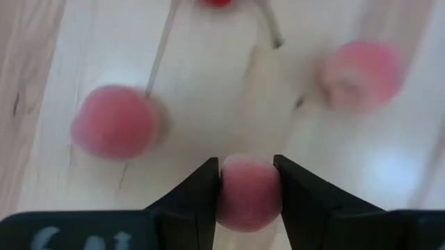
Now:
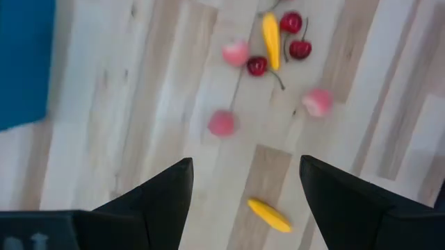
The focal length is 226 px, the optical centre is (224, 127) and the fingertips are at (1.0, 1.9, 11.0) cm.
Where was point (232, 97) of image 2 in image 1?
[154, 59]
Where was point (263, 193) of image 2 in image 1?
out of view
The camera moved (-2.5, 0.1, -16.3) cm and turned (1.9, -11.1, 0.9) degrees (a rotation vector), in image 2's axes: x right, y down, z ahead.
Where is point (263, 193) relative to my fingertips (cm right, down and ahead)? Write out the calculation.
Match in image 1: out of view, so can't triangulate
Depth ≈ 28.7 cm
Right of the camera = (x - centre x) · depth / focal length = (263 - 224) · 28.7 / 226 = 5.0 cm
Down from the camera = (y - centre y) · depth / focal length = (193 - 127) · 28.7 / 226 = 8.4 cm
Offset = (right, down, depth) - fingertips = (5.0, 8.4, 28.7) - (1.0, 1.9, 11.0) = (4.0, 6.5, 17.7) cm
Between the fingers? no
